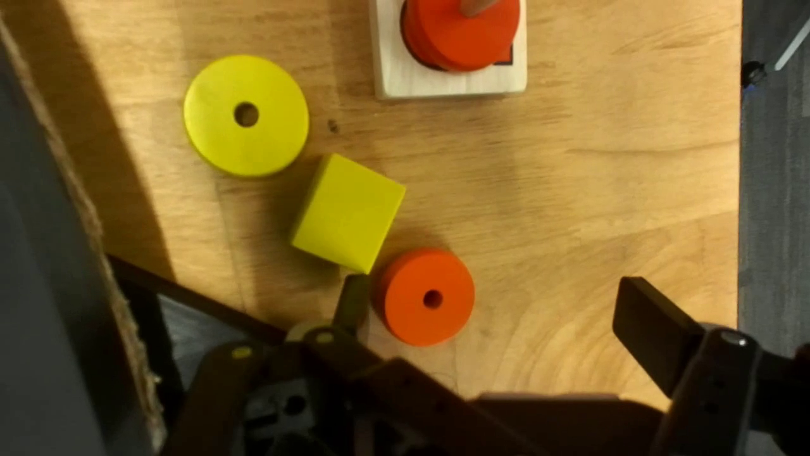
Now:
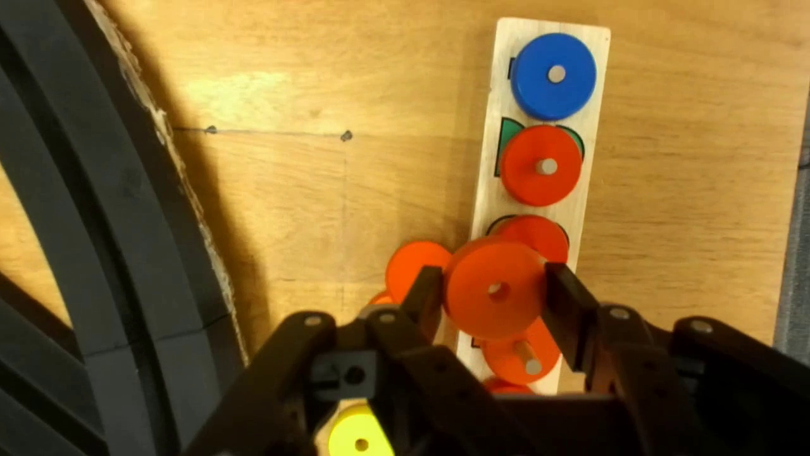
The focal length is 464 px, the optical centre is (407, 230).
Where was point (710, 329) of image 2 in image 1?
on the gripper
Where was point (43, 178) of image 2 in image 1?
out of view
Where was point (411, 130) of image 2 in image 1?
out of view
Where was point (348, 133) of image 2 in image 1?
out of view
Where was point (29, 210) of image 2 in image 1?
out of view
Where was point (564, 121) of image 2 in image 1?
out of view
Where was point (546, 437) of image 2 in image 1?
on the gripper
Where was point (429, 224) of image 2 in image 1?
out of view
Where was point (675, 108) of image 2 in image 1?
out of view
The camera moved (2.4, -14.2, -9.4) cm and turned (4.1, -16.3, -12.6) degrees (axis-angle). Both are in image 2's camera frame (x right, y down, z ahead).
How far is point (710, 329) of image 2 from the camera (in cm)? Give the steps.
Match in image 1: it moves with the camera, so can't triangulate
Estimated depth: about 11.7 cm
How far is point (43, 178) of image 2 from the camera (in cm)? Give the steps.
Match in image 1: out of view, so can't triangulate
Estimated depth: about 19.8 cm
